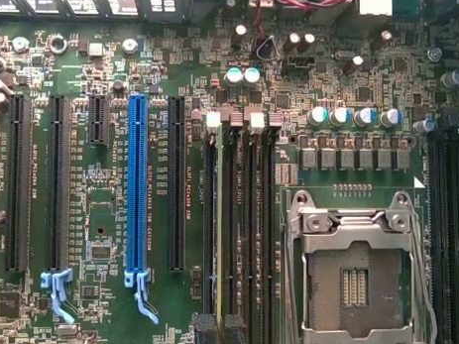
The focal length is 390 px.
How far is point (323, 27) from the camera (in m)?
0.22
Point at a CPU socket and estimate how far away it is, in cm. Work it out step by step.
Position in the image: (355, 285)
Edge pixels: (284, 286), (426, 287)
Apparent size = √((426 − 284)² + (287 − 286)²) = 142 px
Real size ≈ 7.8 cm
Distance = focal length × real size ÷ apparent size = 390 × 7.8 ÷ 142 = 21.4 cm
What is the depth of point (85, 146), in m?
0.21
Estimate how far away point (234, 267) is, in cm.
20.7
